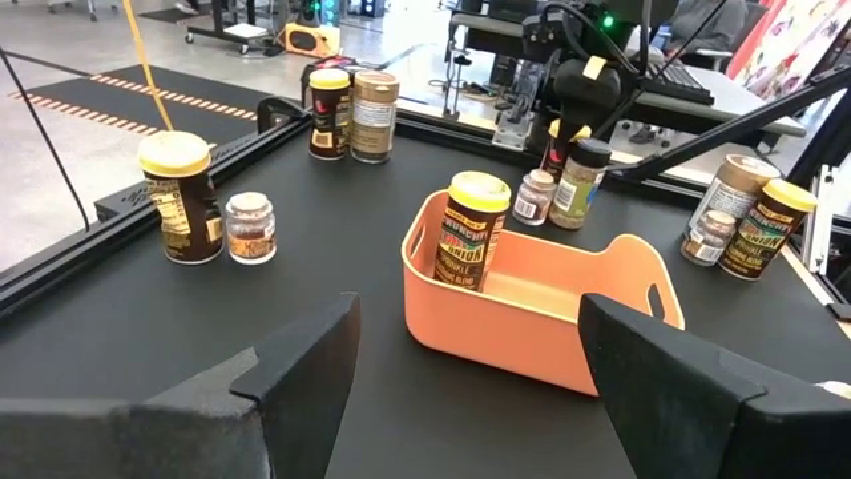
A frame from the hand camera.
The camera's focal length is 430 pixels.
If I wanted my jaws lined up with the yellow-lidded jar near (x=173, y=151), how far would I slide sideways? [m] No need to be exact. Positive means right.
-0.21
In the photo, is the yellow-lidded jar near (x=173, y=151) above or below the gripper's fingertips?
above
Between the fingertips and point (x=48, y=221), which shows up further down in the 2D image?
the fingertips
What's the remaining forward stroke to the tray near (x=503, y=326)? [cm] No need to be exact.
16
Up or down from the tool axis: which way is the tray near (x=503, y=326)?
down
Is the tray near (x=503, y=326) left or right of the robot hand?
right
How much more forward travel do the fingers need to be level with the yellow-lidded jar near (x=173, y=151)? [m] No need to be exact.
0.24
